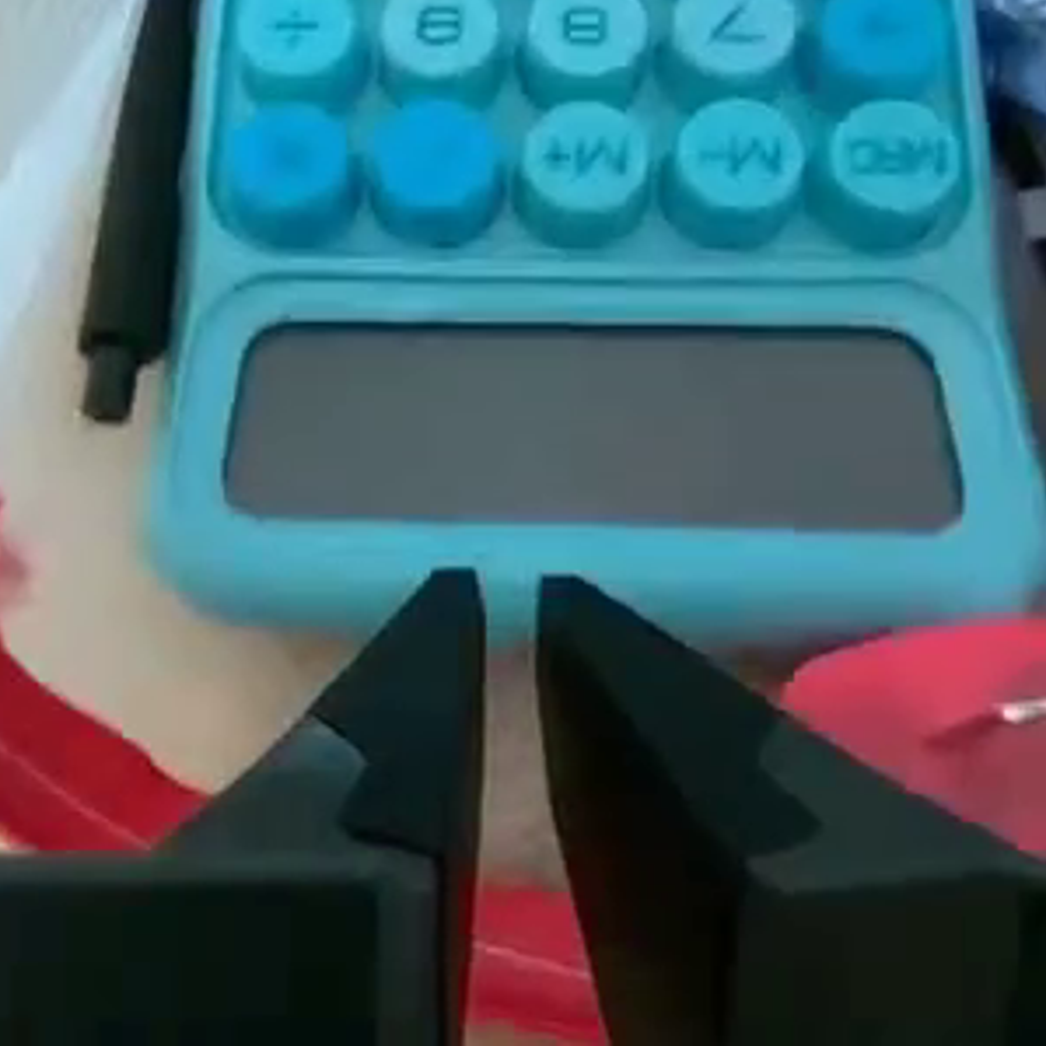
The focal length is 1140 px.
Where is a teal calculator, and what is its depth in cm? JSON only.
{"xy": [592, 323], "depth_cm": 14.6}
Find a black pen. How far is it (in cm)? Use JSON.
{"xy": [141, 204], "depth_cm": 15.9}
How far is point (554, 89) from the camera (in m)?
0.152
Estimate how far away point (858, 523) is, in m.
0.134
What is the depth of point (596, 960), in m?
0.084
